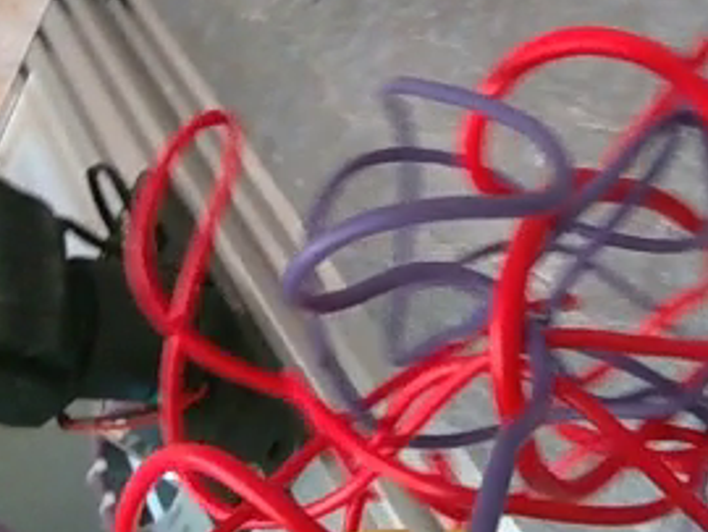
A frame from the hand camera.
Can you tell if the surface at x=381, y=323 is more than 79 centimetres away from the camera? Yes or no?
No.
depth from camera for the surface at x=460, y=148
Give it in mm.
377 millimetres.
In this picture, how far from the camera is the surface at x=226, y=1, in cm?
51.9 centimetres.
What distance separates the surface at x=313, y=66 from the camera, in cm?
45.5 centimetres.
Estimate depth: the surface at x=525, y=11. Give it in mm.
361 millimetres.
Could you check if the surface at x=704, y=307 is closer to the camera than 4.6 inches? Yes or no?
No.
